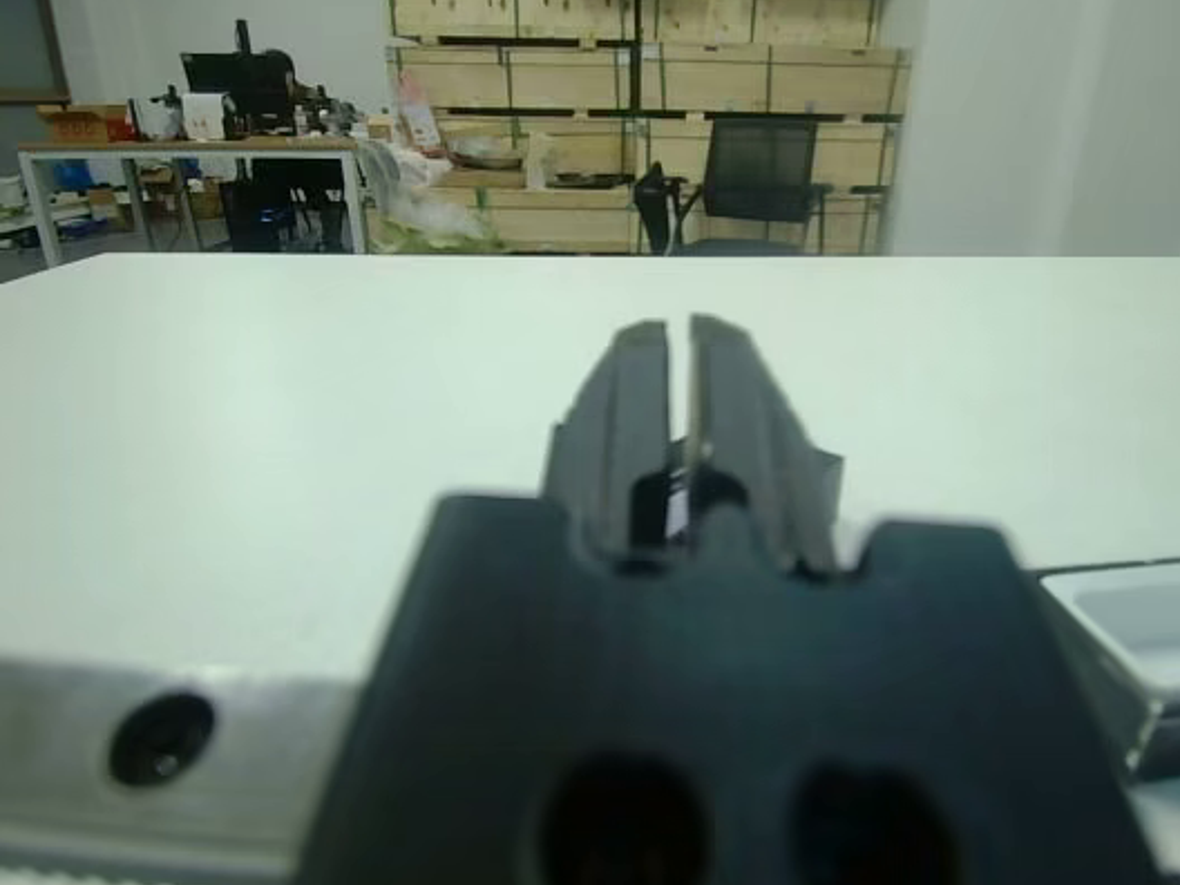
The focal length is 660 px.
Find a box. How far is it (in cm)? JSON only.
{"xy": [101, 124], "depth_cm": 271.7}
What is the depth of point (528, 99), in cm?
259.0
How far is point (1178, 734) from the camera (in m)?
0.14
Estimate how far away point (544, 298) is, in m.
0.53
